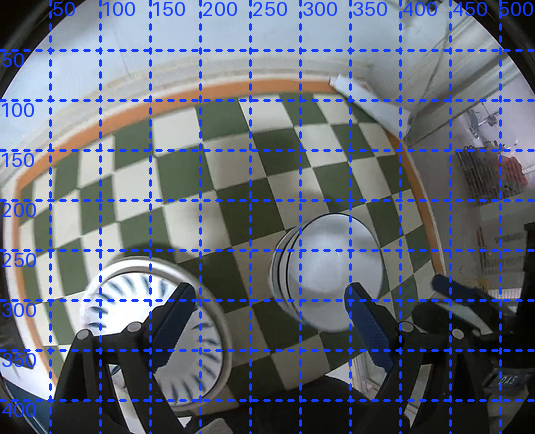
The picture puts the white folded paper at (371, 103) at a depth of 34.6cm.
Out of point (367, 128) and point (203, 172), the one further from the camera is point (367, 128).
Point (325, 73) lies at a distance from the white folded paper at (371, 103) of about 12.7cm.
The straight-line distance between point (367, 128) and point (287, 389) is 49.9cm.
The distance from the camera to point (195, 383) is 19.0cm.
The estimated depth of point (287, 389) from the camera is 24.2cm.
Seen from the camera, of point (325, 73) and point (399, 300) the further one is point (325, 73).
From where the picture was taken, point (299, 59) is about 31.3cm away.
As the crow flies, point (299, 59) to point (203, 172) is 30.8cm.
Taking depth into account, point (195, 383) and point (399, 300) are 35.8cm apart.
